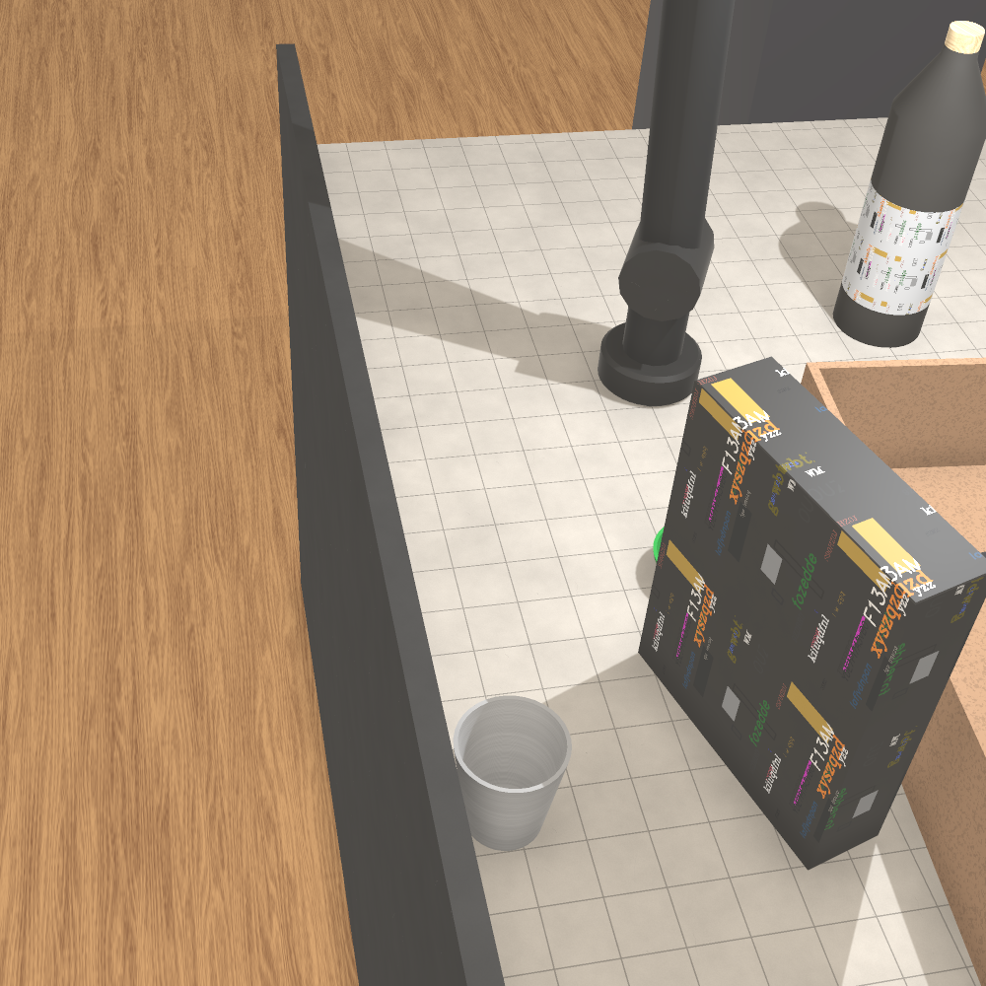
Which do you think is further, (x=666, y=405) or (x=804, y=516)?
(x=666, y=405)

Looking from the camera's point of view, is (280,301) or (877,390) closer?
(877,390)

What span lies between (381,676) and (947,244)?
68.8 cm

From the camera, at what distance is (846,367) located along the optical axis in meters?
1.155

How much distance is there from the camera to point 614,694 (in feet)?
3.419

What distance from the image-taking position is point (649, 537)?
116.5cm

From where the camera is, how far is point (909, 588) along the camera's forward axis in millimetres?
766

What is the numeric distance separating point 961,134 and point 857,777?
2.058 feet

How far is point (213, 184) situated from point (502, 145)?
1.433 meters

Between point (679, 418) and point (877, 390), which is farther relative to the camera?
point (679, 418)

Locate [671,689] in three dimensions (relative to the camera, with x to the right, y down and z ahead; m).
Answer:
(0.134, 0.147, 1.041)

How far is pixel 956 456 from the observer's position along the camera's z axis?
48.95 inches

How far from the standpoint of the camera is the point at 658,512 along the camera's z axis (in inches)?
46.79

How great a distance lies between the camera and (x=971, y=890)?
898 millimetres

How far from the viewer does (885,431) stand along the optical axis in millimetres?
1211

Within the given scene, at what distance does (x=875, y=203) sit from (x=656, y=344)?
0.826ft

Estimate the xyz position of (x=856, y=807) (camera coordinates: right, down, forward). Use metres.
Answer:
(0.237, 0.205, 0.910)
